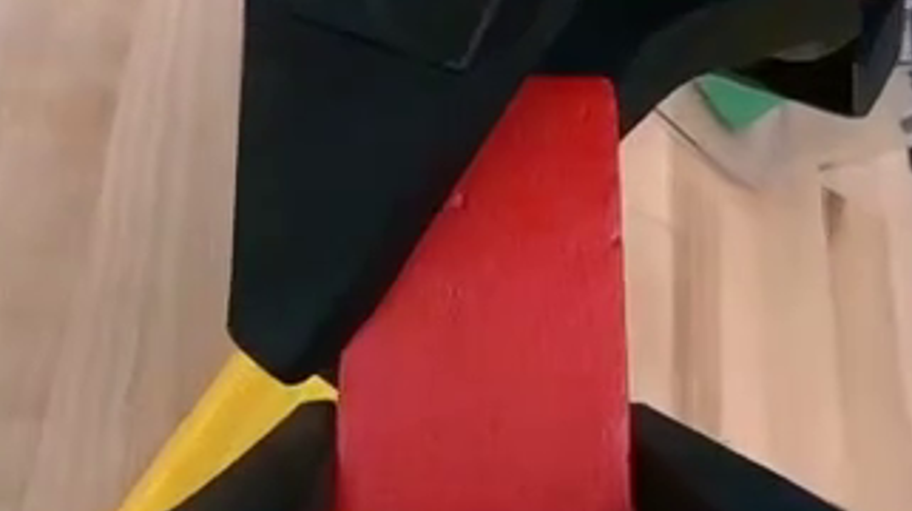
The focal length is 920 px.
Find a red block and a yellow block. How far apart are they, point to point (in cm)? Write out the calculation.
Red block: pixel (484, 503), depth ≈ 8.7 cm
Yellow block: pixel (245, 404), depth ≈ 19.4 cm
Difference in the image plane ≈ 3.8 cm
Depth difference = 19.4 - 8.7 = 10.7 cm
Distance = sqrt(difference in the image plane^2 + depth difference^2) = sqrt(3.8^2 + 10.7^2) = 11.4 cm
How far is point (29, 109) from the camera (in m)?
0.199
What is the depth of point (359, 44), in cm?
8.9
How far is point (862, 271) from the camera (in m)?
0.379
